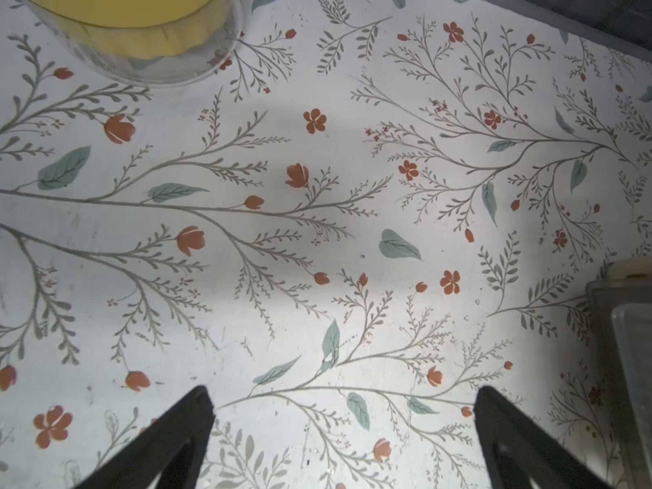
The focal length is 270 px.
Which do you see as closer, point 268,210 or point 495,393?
point 495,393

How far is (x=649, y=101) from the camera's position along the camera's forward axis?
0.820 ft

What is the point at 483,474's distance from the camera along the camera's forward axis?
173mm

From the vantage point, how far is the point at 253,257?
0.557 feet

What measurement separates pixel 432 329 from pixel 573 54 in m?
0.278

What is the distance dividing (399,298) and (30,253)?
20.7 centimetres

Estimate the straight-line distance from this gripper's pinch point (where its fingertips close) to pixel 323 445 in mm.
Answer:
89

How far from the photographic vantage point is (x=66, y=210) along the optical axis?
0.158m

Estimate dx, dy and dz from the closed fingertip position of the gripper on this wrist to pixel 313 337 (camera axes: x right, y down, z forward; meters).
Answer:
(-0.013, 0.003, 0.073)

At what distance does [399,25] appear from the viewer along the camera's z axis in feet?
0.697

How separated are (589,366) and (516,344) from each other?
0.067 metres

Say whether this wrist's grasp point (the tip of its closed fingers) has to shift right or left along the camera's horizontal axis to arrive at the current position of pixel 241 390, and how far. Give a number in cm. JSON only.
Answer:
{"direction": "left", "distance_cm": 5.3}

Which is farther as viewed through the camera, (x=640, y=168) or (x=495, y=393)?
(x=640, y=168)

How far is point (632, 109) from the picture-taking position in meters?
0.245

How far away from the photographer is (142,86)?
0.559ft

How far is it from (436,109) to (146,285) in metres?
0.225

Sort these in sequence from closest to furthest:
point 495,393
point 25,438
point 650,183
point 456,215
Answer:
point 495,393, point 25,438, point 456,215, point 650,183

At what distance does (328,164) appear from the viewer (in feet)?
0.611

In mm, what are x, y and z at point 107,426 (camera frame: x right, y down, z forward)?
(-110, 86, 146)

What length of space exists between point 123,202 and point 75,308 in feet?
0.188

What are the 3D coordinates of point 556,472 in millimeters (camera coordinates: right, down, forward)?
(51, 48, 58)

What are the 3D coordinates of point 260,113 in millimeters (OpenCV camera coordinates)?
(-42, -81, 184)

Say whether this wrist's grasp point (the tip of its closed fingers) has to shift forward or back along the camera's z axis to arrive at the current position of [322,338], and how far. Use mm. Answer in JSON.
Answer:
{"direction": "forward", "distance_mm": 74}

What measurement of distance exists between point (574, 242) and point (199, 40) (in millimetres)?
295

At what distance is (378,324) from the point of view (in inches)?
6.94

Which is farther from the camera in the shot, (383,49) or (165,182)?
(383,49)

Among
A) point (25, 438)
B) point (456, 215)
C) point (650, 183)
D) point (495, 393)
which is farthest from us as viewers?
point (650, 183)
